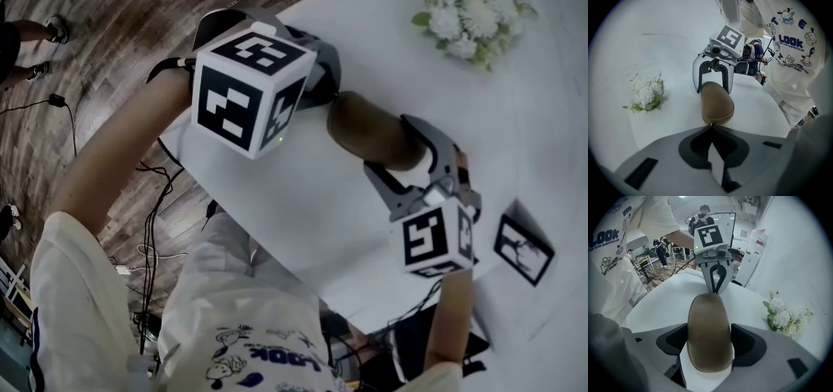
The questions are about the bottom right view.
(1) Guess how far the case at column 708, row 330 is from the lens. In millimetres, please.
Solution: The z-distance from the camera to the case at column 708, row 330 is 88 mm.
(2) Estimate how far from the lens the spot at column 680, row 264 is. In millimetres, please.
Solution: The estimated depth of the spot at column 680, row 264 from the camera is 2191 mm.
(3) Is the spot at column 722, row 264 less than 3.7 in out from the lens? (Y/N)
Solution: N.
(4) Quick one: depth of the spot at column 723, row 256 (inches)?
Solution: In this image, the depth of the spot at column 723, row 256 is roughly 5.6 in.
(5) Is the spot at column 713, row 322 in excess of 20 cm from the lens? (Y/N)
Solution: N.
